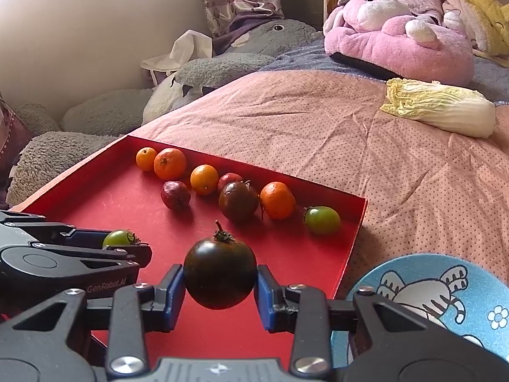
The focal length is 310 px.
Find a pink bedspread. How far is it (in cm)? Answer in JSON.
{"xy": [444, 192], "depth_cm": 30.8}
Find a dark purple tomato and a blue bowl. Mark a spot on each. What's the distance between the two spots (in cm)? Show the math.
Dark purple tomato: pixel (219, 266), depth: about 12.7 cm
Blue bowl: pixel (448, 290), depth: about 22.3 cm
Gap across the image: about 22.1 cm
Depth gap = 22.3 - 12.7 = 9.6 cm
Straight-line distance = sqrt(gap across the image^2 + depth gap^2) = sqrt(22.1^2 + 9.6^2) = 24.1 cm
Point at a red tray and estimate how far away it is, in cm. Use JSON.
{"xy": [103, 192], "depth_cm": 38.6}
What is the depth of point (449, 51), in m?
0.434
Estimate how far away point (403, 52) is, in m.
0.484
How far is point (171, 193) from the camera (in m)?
0.329
